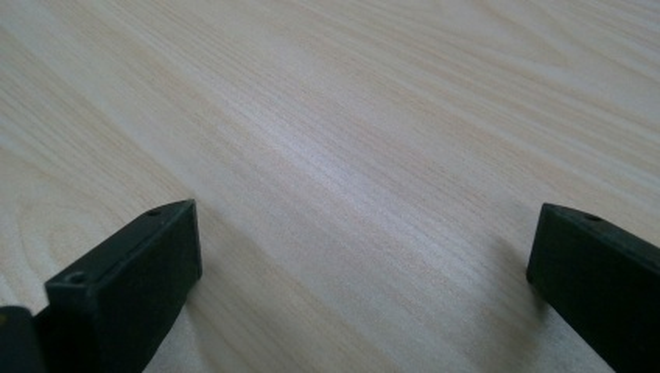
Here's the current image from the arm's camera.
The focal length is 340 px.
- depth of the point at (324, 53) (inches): 5
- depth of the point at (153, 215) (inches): 3
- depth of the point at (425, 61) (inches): 5
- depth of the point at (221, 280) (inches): 4
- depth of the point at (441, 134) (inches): 5
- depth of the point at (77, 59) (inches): 5
